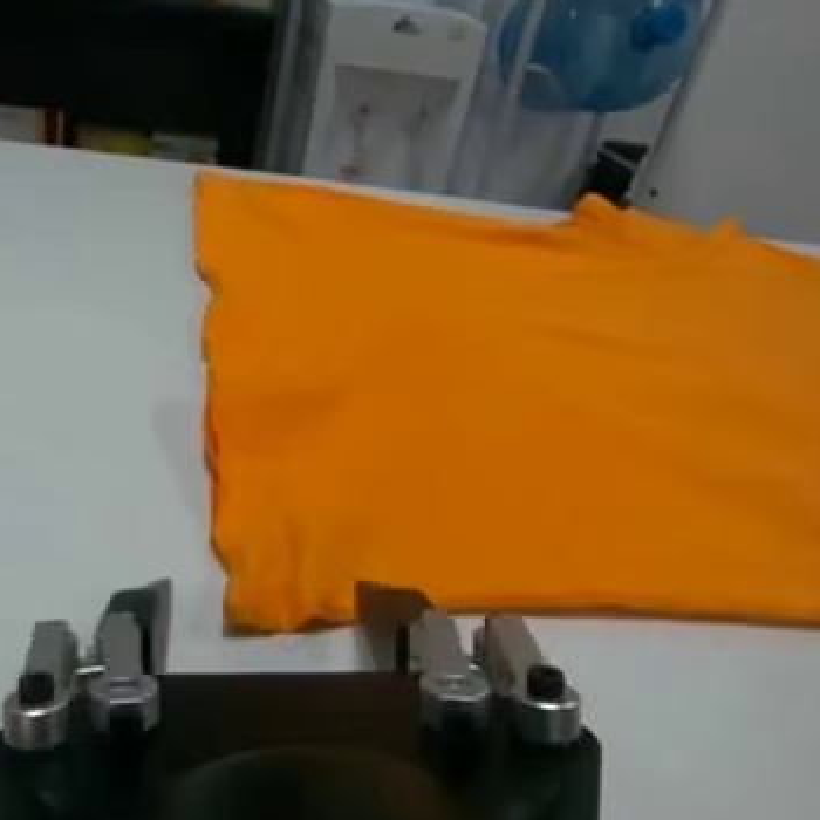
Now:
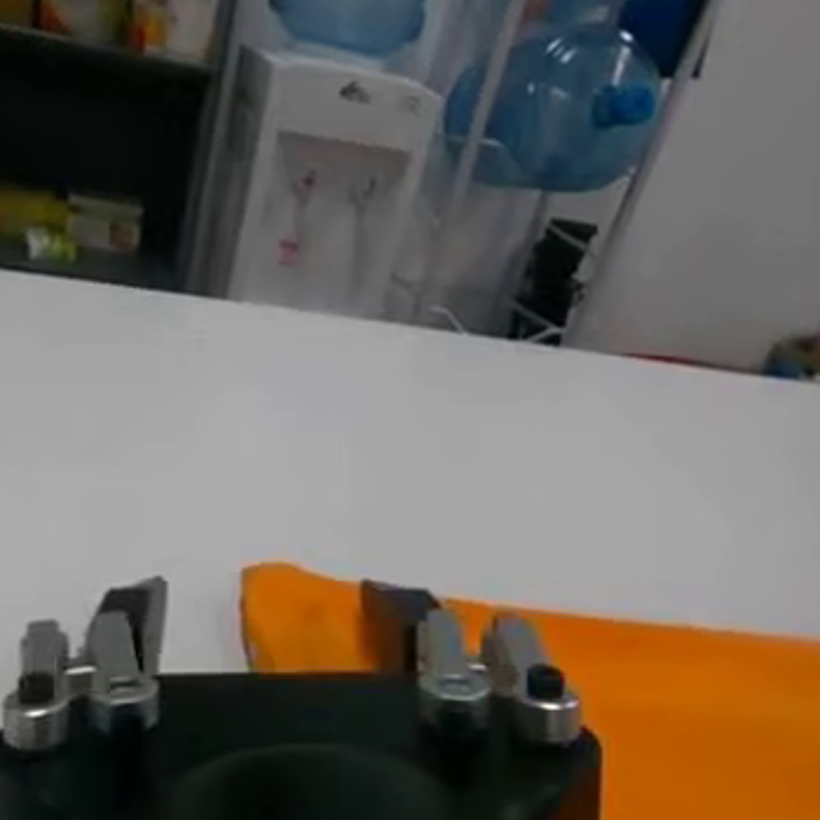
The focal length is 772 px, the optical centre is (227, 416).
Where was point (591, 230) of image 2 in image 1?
[641, 151]
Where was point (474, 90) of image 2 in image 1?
[522, 18]
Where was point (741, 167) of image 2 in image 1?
[803, 83]
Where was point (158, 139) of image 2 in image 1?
[231, 79]
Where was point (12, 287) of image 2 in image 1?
[130, 164]
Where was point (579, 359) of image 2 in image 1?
[539, 215]
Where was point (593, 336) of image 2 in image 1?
hidden
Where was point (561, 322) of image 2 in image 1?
hidden
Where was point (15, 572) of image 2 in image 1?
[149, 283]
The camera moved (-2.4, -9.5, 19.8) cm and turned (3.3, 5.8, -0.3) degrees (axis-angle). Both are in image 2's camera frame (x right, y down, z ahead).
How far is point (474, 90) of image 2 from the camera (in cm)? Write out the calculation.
Match in image 1: (522, 18)
Lens distortion: small
With the camera's turn undone = (522, 18) rotated by (-3.3, -5.8, 0.3) degrees = (431, 86)
Parallax in x = 431 - 474 = -43 px
Pixels from centre = 431 - 227 = 204 px
Depth = (focal length * move right - pixels from centre * move ahead) / parallax = (772 * (-2.4) - 204 * 19.8) / (-43) = (-1852.8 - 4039.2) / (-43) = -5892 / (-43) = 137.0 cm
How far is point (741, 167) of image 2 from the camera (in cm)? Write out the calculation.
Match in image 1: (803, 83)
Lens distortion: small
With the camera's turn undone = (803, 83) rotated by (-3.3, -5.8, 0.3) degrees = (680, 157)
Parallax in x = 680 - 741 = -61 px
Pixels from centre = 680 - 227 = 453 px
Depth = (focal length * move right - pixels from centre * move ahead) / parallax = (772 * (-2.4) - 453 * 19.8) / (-61) = (-1852.8 - 8969.4) / (-61) = -10822.2 / (-61) = 177.4 cm
